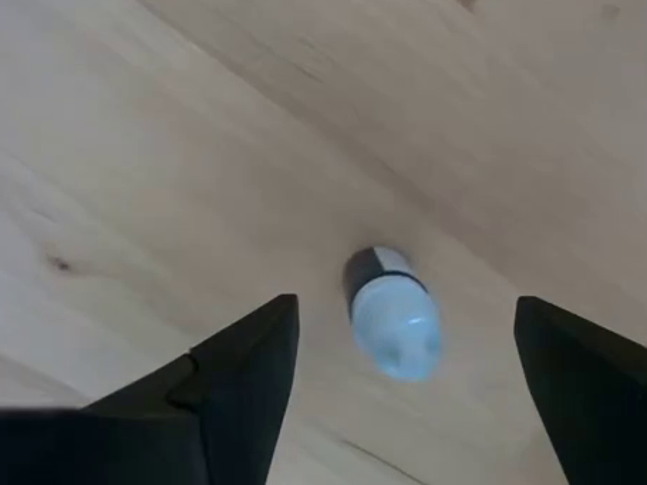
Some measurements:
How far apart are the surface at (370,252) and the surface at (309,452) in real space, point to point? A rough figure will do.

Around 6 centimeters

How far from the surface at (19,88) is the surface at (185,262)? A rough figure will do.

Around 5 centimeters

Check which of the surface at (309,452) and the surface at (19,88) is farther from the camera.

The surface at (309,452)

